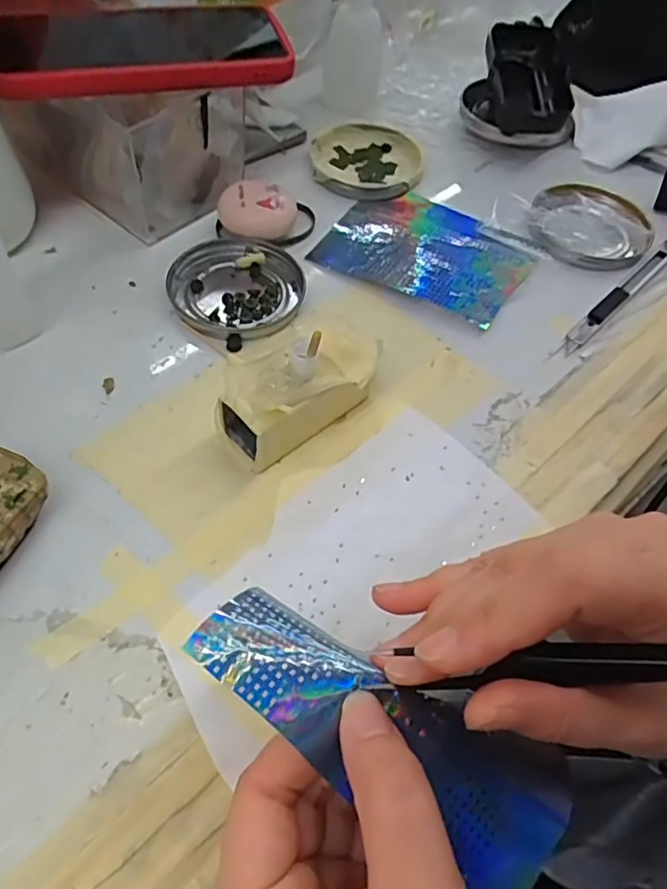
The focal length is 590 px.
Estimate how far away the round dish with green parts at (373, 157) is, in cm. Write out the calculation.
Endpoints: (310, 161), (423, 161)
Actual span ≈ 8.1 cm
Span in pixels = 423 − 310 = 113 px
Depth = focal length × actual span ÷ span in pixels = 590 × 8.1 ÷ 113 = 42.3 cm
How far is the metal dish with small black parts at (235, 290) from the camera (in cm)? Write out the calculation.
Endpoints: (165, 290), (305, 290)
Actual span ≈ 8.3 cm
Span in pixels = 305 − 165 = 140 px
Depth = focal length × actual span ÷ span in pixels = 590 × 8.3 ÷ 140 = 35.0 cm
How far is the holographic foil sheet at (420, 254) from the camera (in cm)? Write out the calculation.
Endpoints: (338, 219), (517, 288)
Actual span ≈ 12.3 cm
Span in pixels = √((517 − 338)² + (288 − 219)²) = 192 px
Depth = focal length × actual span ÷ span in pixels = 590 × 12.3 ÷ 192 = 37.8 cm
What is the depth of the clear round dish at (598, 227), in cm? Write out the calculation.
Endpoints: (530, 208), (650, 247)
Actual span ≈ 8.4 cm
Span in pixels = √((650 − 530)² + (247 − 208)²) = 126 px
Depth = focal length × actual span ÷ span in pixels = 590 × 8.4 ÷ 126 = 39.3 cm
